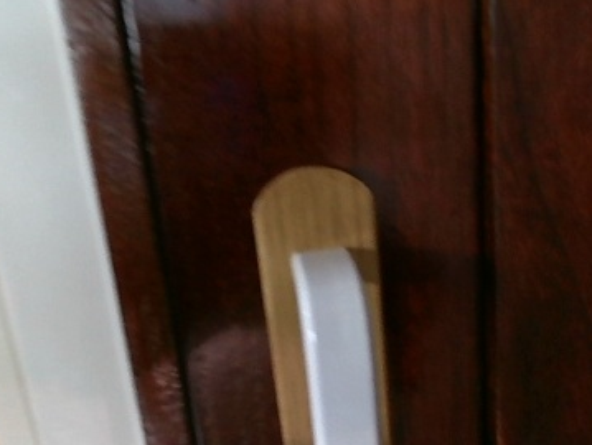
distance camera the tan strip located at [312, 220]
Give it in inches.
6.1
Looking at this photo, what's the depth of the surface at [353, 178]? Give it in inches.
6.0
How far do you reckon the tan strip located at [312, 220] is from the surface at [353, 178]? Give it in inches.
0.5
Find the depth of the surface at [89, 391]. Give it in inches.
6.7
dist the surface at [564, 356] to the surface at [142, 432]? Give it in inches.
4.6
